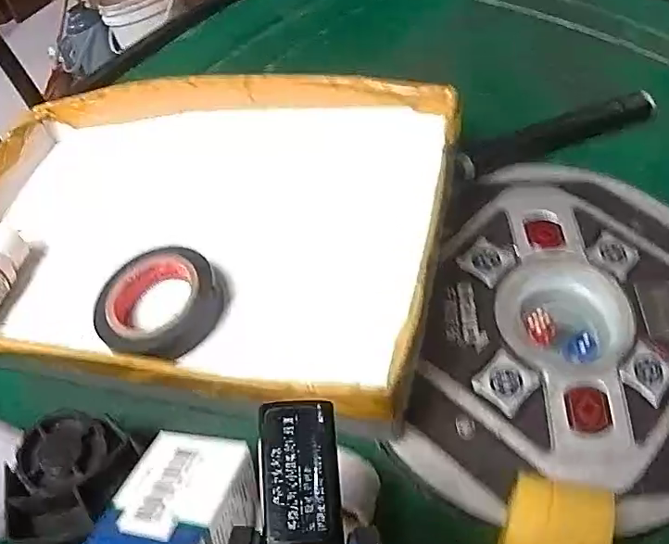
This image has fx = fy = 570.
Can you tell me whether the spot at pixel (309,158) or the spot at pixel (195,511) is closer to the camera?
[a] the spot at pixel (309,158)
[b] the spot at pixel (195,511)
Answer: b
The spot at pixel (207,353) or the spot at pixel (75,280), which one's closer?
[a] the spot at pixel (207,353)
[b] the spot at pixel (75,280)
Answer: a
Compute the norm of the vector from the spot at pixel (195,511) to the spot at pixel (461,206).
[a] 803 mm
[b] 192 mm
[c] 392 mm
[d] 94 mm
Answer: b
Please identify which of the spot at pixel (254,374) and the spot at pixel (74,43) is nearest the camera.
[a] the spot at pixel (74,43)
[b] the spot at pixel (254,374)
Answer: b
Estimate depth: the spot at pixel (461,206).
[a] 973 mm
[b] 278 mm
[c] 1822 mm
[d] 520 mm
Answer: b
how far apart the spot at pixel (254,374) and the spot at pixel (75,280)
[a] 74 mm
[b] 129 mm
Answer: b
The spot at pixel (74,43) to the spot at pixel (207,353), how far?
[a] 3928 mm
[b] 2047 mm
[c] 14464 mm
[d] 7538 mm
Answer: b
